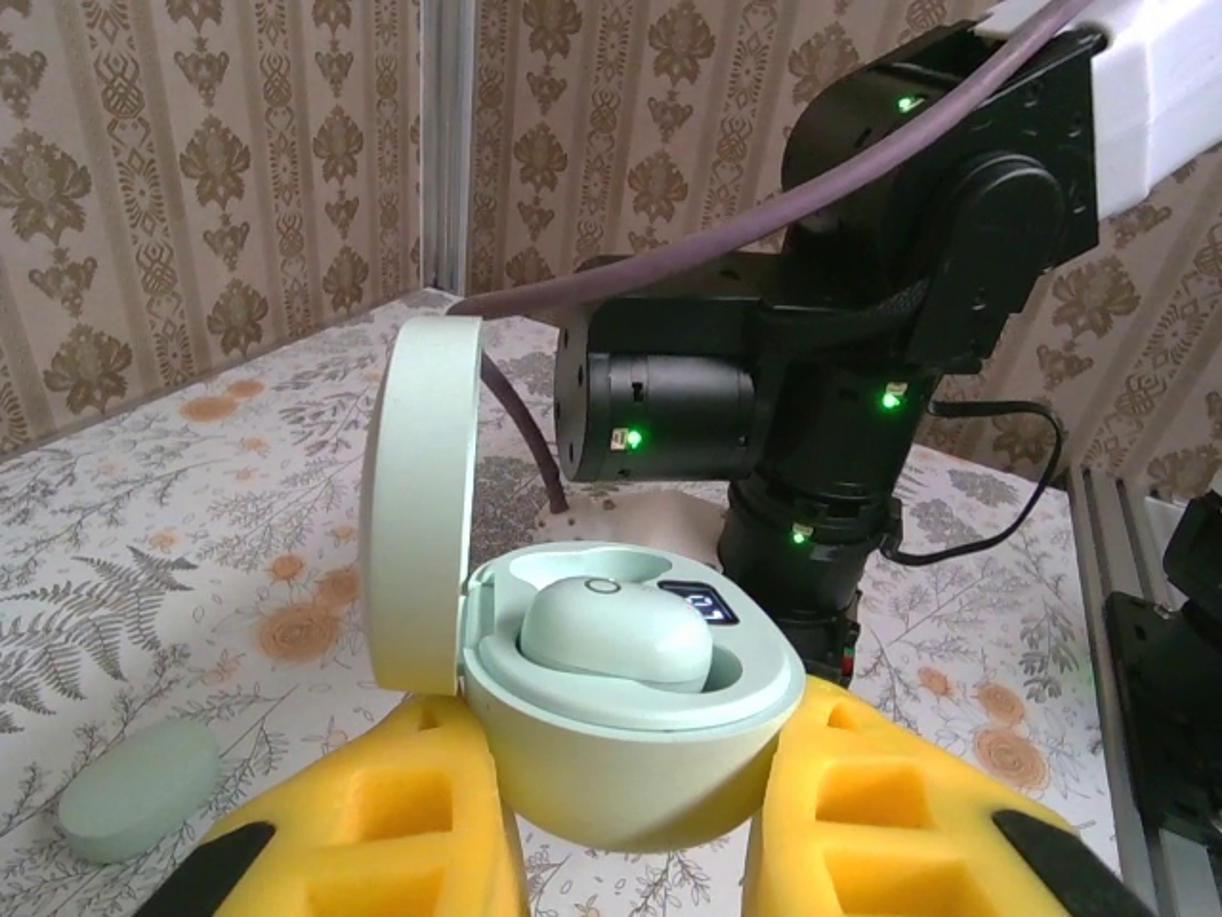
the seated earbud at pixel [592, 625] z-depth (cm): 8
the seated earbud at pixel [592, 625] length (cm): 2
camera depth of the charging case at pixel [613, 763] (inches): 3
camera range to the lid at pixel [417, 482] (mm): 82
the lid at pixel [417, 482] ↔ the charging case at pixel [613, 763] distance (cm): 4
